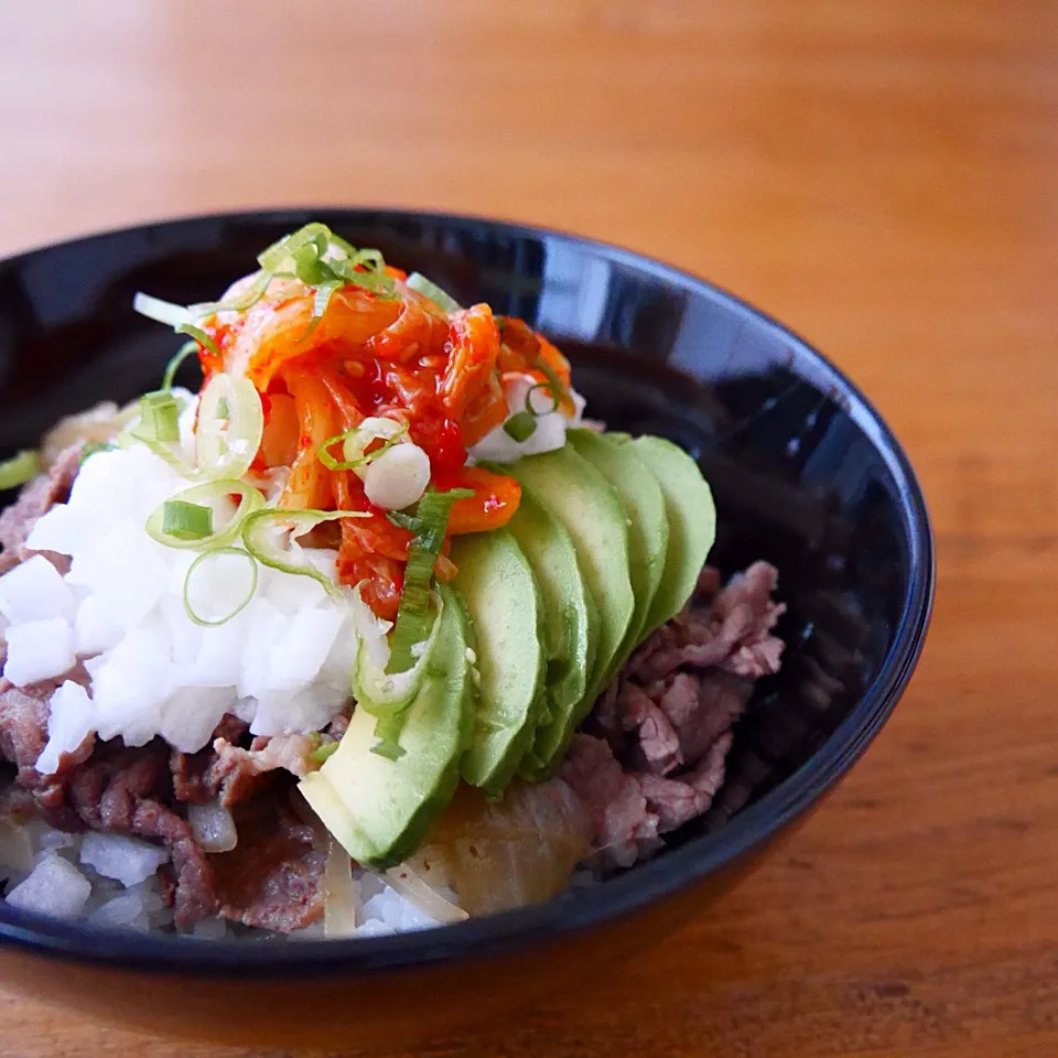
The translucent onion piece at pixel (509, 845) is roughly 2 cm across.
